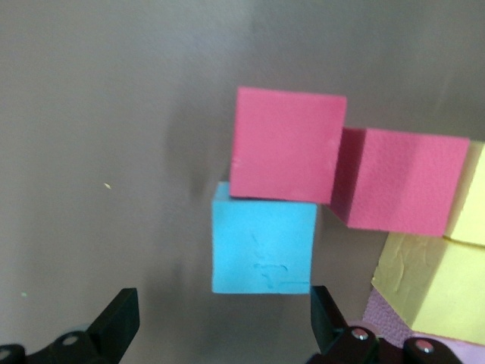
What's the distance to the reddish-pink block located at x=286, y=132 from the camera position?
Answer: Around 6.0 in.
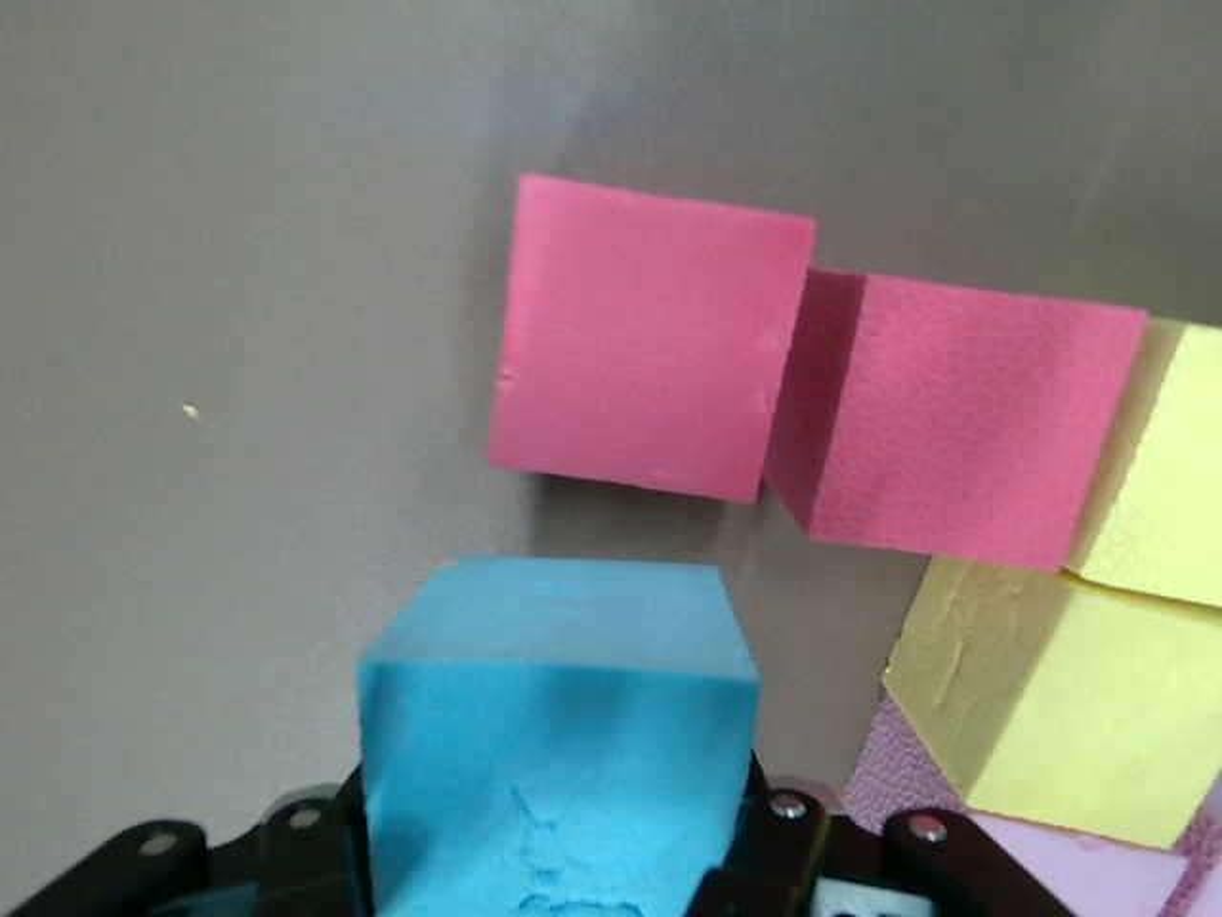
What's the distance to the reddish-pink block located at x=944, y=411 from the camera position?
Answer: Around 5.9 in.
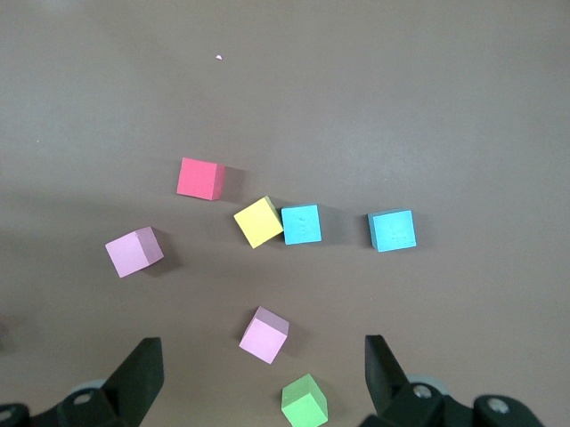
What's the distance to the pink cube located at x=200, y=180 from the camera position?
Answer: Around 22.0 in.
